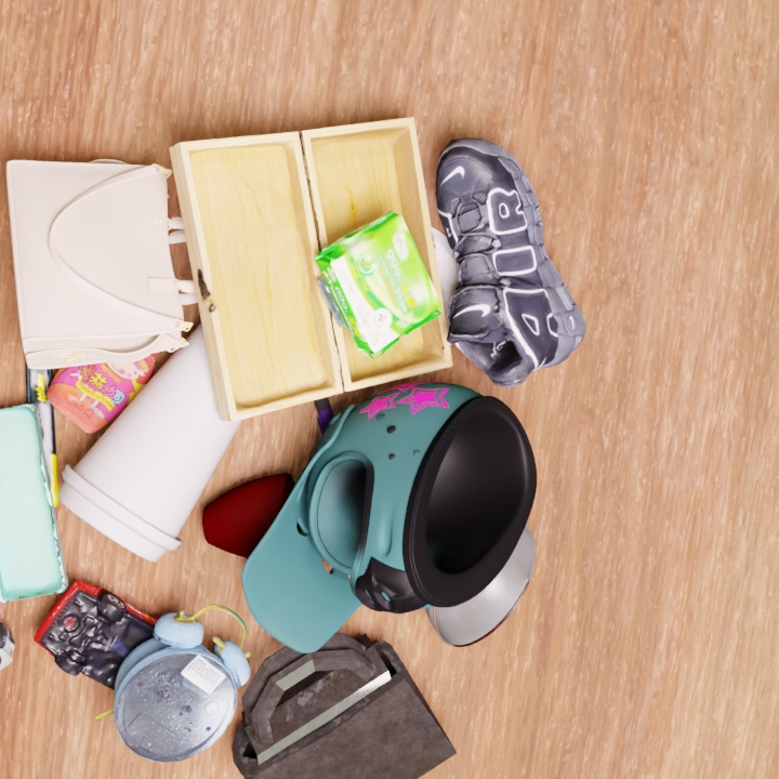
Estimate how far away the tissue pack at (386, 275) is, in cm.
92.3
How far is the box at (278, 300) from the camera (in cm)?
93.3
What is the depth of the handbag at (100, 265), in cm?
91.2
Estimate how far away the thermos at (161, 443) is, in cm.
95.0
